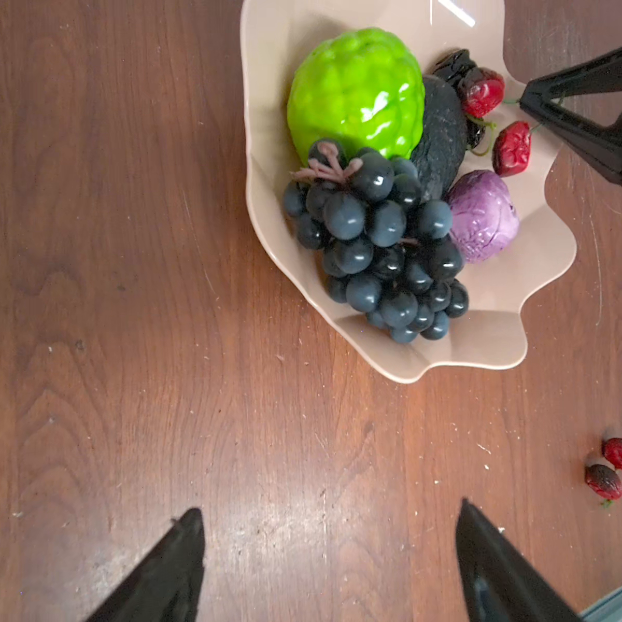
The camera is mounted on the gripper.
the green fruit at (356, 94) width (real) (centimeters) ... 7.1
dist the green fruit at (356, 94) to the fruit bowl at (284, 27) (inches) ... 2.3
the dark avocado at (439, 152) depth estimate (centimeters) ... 22.3
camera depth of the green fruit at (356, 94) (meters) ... 0.169
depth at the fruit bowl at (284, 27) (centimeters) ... 18.4
